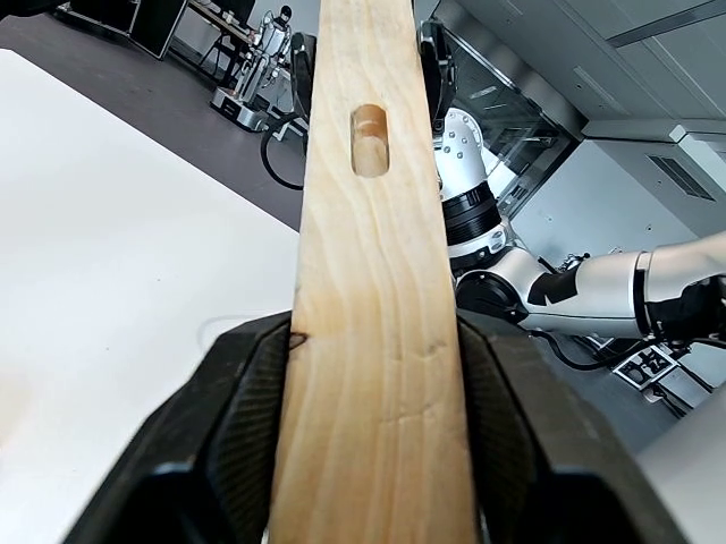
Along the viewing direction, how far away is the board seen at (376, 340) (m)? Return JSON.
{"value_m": 0.08}
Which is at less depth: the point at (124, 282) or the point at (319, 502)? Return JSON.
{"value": "point at (319, 502)"}
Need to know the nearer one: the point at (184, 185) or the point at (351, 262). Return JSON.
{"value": "point at (351, 262)"}
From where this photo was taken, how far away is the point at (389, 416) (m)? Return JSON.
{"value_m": 0.07}
